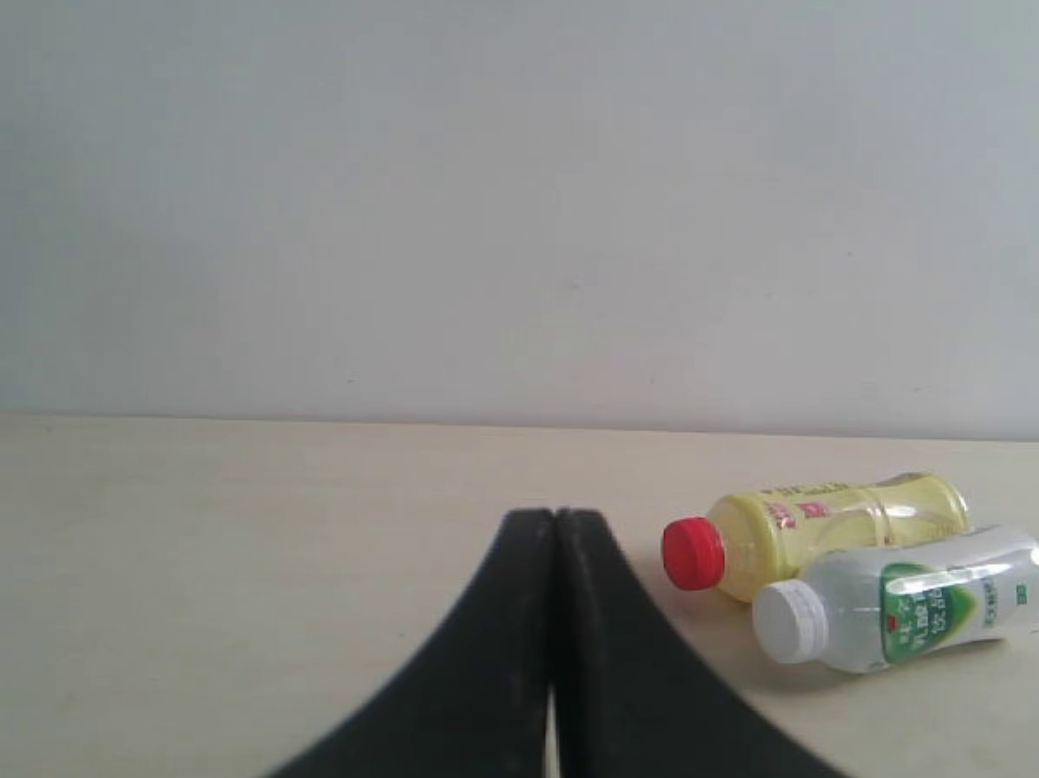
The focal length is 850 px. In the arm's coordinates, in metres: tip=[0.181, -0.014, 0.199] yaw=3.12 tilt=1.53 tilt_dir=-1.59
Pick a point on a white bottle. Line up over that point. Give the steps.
White bottle: at (866, 610)
Spot straight below the gripper: below the image
Gap right in the image: about 0.175 m
Gap up in the image: about 0.253 m
Image right, in the arm's axes = (cos(yaw), sin(yaw)) = (cos(3.12), sin(3.12)) = (-1.000, 0.022)
Image up, in the arm's axes = (-sin(yaw), cos(yaw)) = (-0.022, -1.000)
Move = gap right * image right + gap up * image up = 0.175 * (-1.000, 0.022) + 0.253 * (-0.022, -1.000) = (-0.181, -0.249) m
Target = tip + move = (0.181, -0.014) + (-0.181, -0.249) = (0.000, -0.263) m
Distance to move = sqrt((-0.181)^2 + (-0.249)^2) = 0.308 m
Lined up before the move (within 0.02 m)? 0.308 >= 0.02, so no
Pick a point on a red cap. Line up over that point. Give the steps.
Red cap: at (692, 553)
Spot straight below the gripper: below the image
Gap right in the image: about 0.096 m
Gap up in the image: about 0.309 m
Image right, in the arm's axes = (cos(yaw), sin(yaw)) = (cos(3.12), sin(3.12)) = (-1.000, 0.022)
Image up, in the arm's axes = (-sin(yaw), cos(yaw)) = (-0.022, -1.000)
Move = gap right * image right + gap up * image up = 0.096 * (-1.000, 0.022) + 0.309 * (-0.022, -1.000) = (-0.103, -0.307) m
Target = tip + move = (0.181, -0.014) + (-0.103, -0.307) = (0.078, -0.321) m
Distance to move = sqrt((-0.103)^2 + (-0.307)^2) = 0.324 m
Lined up before the move (within 0.02 m)? 0.324 >= 0.02, so no
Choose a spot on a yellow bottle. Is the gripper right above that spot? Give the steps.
Yellow bottle: at (758, 539)
Spot straight below the gripper: below the image
Gap right in the image: about 0.132 m
Gap up in the image: about 0.310 m
Image right, in the arm's axes = (cos(yaw), sin(yaw)) = (cos(3.12), sin(3.12)) = (-1.000, 0.022)
Image up, in the arm's axes = (-sin(yaw), cos(yaw)) = (-0.022, -1.000)
Move = gap right * image right + gap up * image up = 0.132 * (-1.000, 0.022) + 0.310 * (-0.022, -1.000) = (-0.139, -0.307) m
Target = tip + move = (0.181, -0.014) + (-0.139, -0.307) = (0.042, -0.321) m
Distance to move = sqrt((-0.139)^2 + (-0.307)^2) = 0.337 m
Lined up (within 0.02 m)? 0.337 >= 0.02, so no
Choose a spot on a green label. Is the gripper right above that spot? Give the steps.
Green label: at (925, 610)
Spot straight below the gripper: below the image
Gap right in the image: about 0.208 m
Gap up in the image: about 0.261 m
Image right, in the arm's axes = (cos(yaw), sin(yaw)) = (cos(3.12), sin(3.12)) = (-1.000, 0.022)
Image up, in the arm's axes = (-sin(yaw), cos(yaw)) = (-0.022, -1.000)
Move = gap right * image right + gap up * image up = 0.208 * (-1.000, 0.022) + 0.261 * (-0.022, -1.000) = (-0.214, -0.256) m
Target = tip + move = (0.181, -0.014) + (-0.214, -0.256) = (-0.033, -0.270) m
Distance to move = sqrt((-0.214)^2 + (-0.256)^2) = 0.334 m
Lined up (within 0.02 m)? 0.334 >= 0.02, so no
